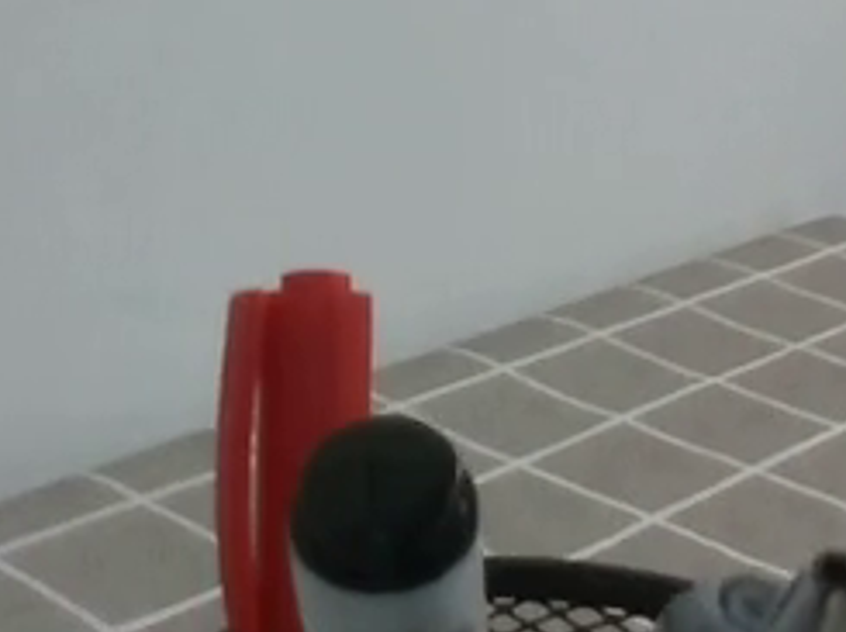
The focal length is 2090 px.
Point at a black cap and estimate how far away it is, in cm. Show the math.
Position in the image: (381, 502)
Opposite edges: (295, 504), (474, 504)
Size in pixels = 474 - 295 = 179 px
Actual size ≈ 1.4 cm
Distance from the camera = focal length × actual size / size in pixels = 2090 × 1.4 / 179 = 16.3 cm
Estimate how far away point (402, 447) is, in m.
0.164
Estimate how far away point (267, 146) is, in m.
0.510
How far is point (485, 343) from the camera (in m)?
0.593
